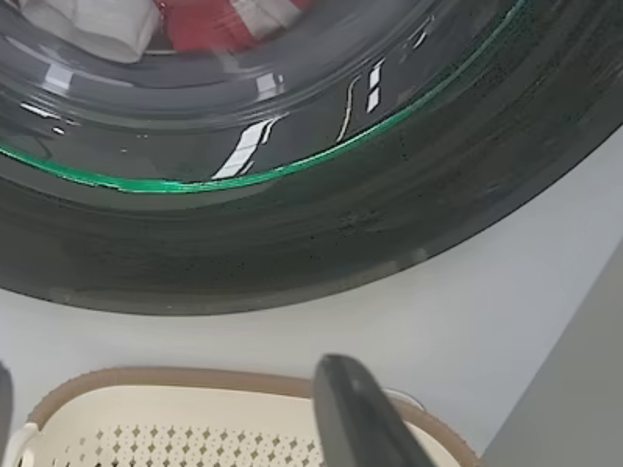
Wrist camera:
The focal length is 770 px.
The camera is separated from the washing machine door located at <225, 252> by 40.5 centimetres.
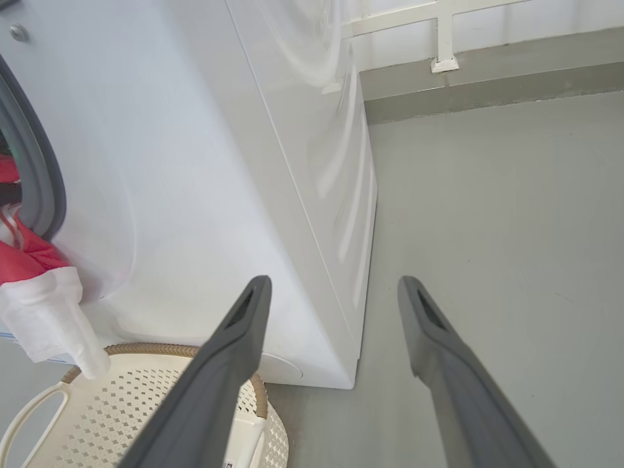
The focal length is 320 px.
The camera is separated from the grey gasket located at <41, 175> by 24.7 centimetres.
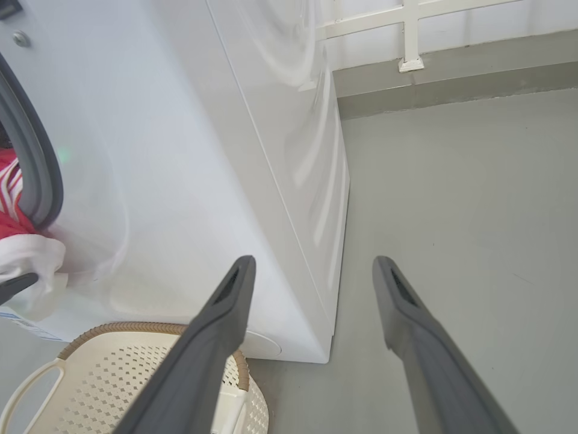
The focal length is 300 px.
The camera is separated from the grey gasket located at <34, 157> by 24.5 centimetres.
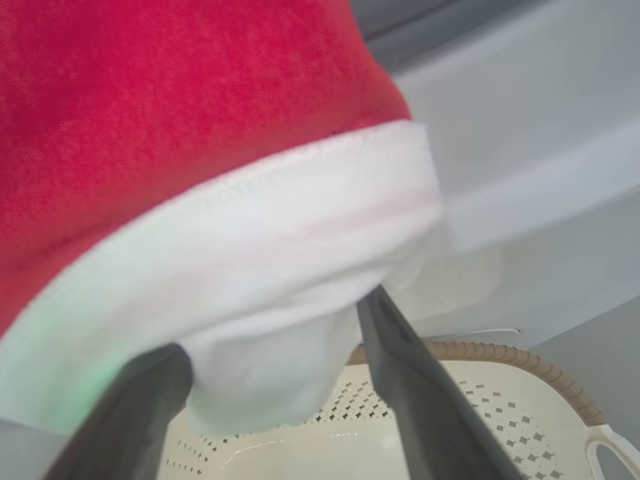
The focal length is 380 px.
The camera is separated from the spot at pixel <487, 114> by 13.5 centimetres.
